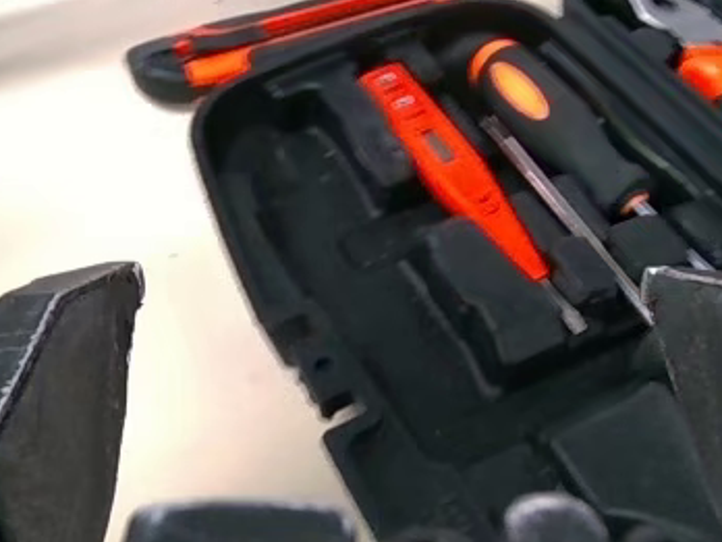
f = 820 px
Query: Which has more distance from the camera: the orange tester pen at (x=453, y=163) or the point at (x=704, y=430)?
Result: orange tester pen at (x=453, y=163)
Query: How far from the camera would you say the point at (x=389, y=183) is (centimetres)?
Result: 26.3
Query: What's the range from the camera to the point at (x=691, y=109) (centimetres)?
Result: 25.9
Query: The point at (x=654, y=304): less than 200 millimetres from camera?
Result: Yes
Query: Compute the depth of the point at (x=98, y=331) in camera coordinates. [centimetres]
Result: 8.5
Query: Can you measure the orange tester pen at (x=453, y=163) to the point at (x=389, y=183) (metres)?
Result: 0.021
